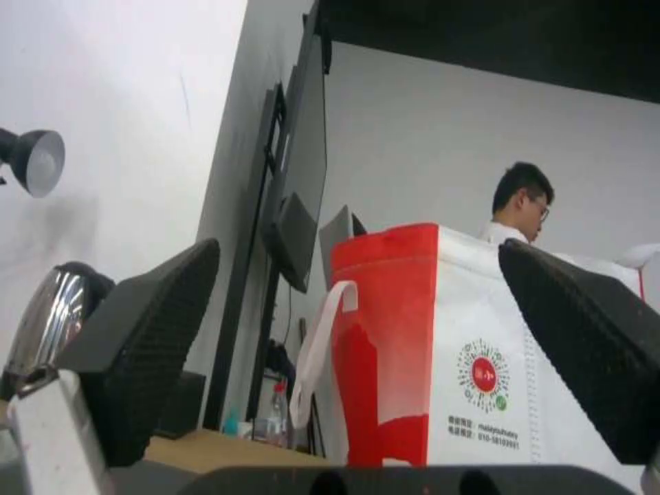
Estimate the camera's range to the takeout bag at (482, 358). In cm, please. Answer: ~30.3 cm
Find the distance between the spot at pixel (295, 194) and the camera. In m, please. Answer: ~1.067 m
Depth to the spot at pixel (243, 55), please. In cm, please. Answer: ~110.1 cm
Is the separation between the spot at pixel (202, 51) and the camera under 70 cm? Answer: no
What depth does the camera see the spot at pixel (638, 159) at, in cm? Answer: ~294.8 cm
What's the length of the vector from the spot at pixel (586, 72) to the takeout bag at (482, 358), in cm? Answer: ~374.2 cm
